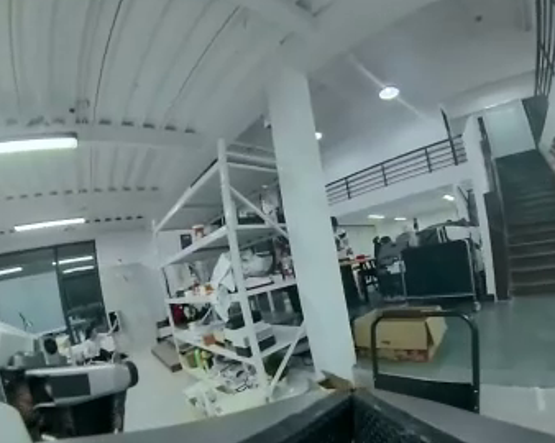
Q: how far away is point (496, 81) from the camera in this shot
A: 4627 millimetres
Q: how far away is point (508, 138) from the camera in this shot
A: 5049 millimetres
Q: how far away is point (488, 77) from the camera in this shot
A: 4555 millimetres
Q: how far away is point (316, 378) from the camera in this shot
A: 1671 millimetres
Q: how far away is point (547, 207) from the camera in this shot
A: 2428 millimetres
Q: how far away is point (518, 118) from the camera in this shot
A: 4876 millimetres
